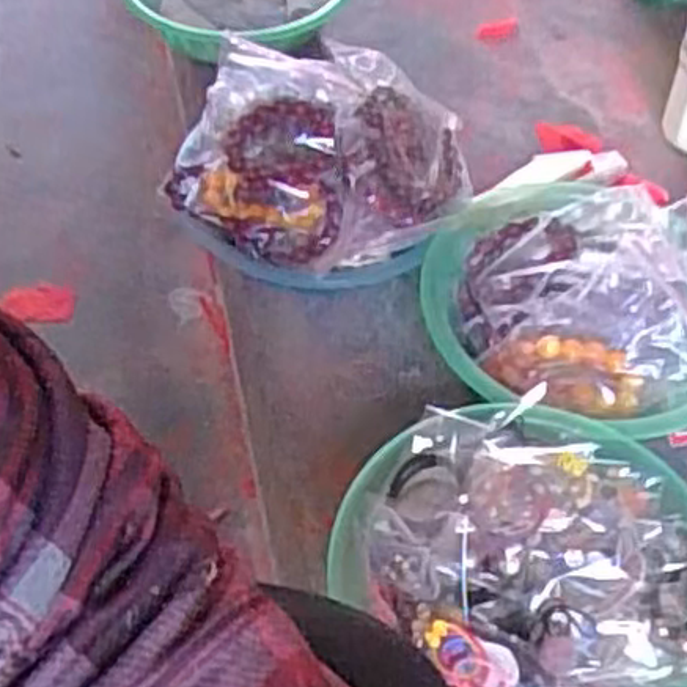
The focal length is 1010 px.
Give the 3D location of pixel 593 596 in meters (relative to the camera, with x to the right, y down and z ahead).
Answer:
(0.140, 0.142, 0.577)

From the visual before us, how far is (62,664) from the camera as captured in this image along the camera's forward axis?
0.965 ft

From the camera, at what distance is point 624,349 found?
0.736m

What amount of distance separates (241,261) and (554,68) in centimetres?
44.5

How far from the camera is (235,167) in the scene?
2.600ft

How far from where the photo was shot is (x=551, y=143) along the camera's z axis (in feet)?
3.172

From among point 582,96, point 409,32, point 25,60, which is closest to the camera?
point 582,96

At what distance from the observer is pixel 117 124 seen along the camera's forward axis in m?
1.298

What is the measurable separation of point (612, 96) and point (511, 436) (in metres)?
0.496

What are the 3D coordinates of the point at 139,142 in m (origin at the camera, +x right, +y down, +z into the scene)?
(-0.259, -0.255, 1.259)

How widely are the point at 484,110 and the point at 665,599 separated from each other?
583 mm

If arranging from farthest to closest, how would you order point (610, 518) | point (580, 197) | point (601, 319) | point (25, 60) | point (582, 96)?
point (25, 60)
point (582, 96)
point (580, 197)
point (601, 319)
point (610, 518)

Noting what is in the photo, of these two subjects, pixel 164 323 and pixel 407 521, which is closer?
pixel 407 521

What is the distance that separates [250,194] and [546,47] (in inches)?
17.93

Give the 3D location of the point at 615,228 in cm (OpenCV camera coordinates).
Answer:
(21.1, -9.0, 79.1)

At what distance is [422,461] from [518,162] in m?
0.422

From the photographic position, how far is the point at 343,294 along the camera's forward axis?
0.806 meters

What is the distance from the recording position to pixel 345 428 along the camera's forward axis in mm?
791

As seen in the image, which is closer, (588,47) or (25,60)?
(588,47)

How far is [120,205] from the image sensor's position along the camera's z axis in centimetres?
118.6

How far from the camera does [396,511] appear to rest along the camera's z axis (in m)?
0.630

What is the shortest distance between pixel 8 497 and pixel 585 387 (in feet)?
1.678

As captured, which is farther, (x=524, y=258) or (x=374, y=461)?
(x=524, y=258)
